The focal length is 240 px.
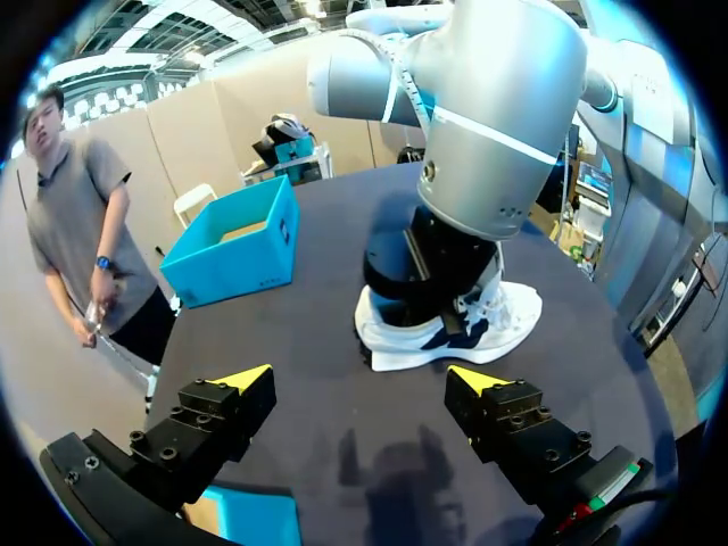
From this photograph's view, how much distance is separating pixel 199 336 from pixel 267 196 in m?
0.49

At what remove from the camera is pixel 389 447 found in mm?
243

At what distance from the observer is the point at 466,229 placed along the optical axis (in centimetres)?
15.3

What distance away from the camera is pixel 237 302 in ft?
1.60

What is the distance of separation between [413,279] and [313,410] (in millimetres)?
232

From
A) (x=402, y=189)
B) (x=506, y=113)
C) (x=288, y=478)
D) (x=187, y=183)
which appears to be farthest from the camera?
(x=187, y=183)

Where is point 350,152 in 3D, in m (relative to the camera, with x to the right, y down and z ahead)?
(-0.107, -1.258, 2.168)

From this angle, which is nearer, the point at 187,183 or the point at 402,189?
the point at 402,189

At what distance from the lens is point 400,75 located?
0.14 m

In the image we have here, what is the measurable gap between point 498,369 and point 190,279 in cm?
61.3

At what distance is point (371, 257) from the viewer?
0.22 meters

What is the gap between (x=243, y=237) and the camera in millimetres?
407

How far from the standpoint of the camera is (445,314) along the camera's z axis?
0.23 m

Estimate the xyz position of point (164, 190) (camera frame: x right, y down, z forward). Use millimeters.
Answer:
(-1889, -850, 1608)

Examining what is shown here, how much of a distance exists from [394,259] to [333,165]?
236.0cm

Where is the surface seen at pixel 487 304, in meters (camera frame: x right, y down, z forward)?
(0.160, 0.032, 0.276)

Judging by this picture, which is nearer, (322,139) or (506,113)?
(506,113)

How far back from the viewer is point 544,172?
0.11 meters

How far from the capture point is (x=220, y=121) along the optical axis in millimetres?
1855

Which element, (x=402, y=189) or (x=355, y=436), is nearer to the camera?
(x=355, y=436)

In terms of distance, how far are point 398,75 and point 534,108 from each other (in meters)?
0.12

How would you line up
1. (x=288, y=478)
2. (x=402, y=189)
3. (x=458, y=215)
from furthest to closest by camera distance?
(x=402, y=189) → (x=288, y=478) → (x=458, y=215)

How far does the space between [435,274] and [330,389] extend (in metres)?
0.23
